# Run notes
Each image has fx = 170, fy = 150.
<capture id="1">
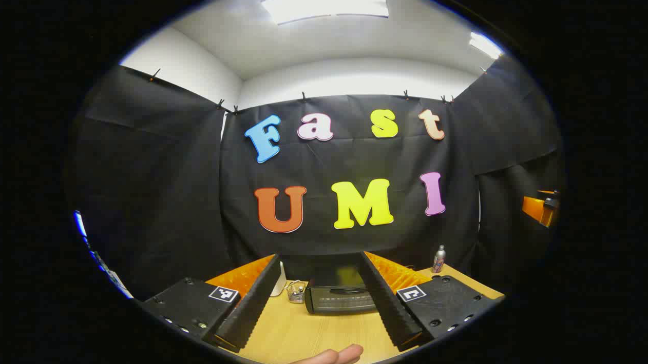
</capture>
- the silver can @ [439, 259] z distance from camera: 52.9 cm
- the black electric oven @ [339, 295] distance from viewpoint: 37.5 cm
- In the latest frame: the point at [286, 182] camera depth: 86.8 cm
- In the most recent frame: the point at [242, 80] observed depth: 160.1 cm
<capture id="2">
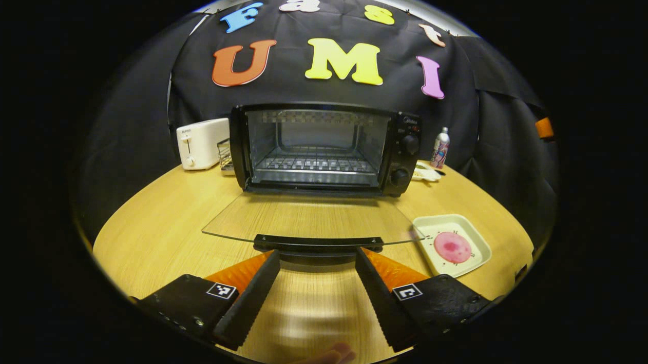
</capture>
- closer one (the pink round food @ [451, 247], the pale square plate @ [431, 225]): The pink round food
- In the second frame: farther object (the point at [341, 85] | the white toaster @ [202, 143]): The point at [341, 85]
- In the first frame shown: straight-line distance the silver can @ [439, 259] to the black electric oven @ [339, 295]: 50.4 cm
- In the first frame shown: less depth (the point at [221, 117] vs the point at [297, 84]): The point at [221, 117]
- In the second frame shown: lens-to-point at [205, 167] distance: 37.1 cm
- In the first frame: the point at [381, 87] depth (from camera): 131.8 cm
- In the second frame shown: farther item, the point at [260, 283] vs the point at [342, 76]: The point at [342, 76]
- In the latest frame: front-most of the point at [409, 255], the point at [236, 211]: The point at [409, 255]
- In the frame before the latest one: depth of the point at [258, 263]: 11.1 cm
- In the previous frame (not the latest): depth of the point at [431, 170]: 80.4 cm
